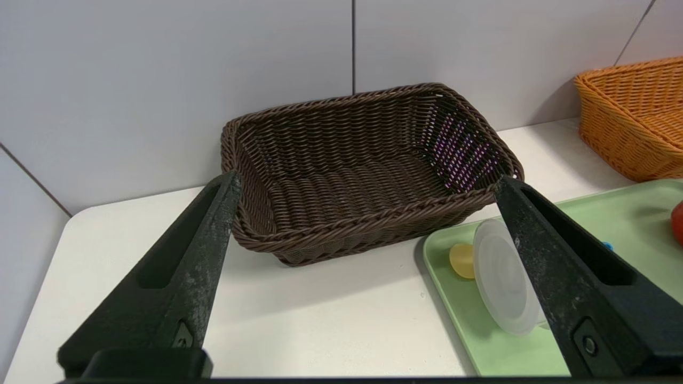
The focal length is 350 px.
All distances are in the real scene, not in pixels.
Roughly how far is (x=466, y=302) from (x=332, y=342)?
14.3 cm

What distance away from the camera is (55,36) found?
0.319 m

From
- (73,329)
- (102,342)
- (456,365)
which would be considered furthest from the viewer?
(73,329)

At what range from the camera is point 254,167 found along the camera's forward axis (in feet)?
1.405

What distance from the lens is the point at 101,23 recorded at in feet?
1.052

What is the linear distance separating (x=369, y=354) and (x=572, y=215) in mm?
307

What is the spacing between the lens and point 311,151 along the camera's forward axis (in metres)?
0.460

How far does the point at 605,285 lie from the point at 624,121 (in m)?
0.475

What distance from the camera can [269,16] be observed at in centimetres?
35.1

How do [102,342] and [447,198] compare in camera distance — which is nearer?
[102,342]

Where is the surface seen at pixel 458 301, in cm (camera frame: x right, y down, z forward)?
(12.2, 11.1, 35.6)

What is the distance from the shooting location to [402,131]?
48.1cm

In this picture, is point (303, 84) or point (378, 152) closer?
point (303, 84)

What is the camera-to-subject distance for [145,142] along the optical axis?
419 mm

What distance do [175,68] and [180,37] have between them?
0.114 feet

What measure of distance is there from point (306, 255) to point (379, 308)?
0.094 metres

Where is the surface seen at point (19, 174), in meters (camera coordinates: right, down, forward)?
(-0.373, -0.023, 0.394)

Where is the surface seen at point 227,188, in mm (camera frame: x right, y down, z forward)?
(-36, -2, 108)

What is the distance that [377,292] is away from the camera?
1.213 feet

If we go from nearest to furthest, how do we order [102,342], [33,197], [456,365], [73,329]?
[102,342], [456,365], [73,329], [33,197]

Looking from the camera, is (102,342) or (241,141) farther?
(241,141)

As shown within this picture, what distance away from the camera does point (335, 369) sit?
0.319 metres

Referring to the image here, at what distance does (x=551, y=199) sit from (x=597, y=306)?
438 mm
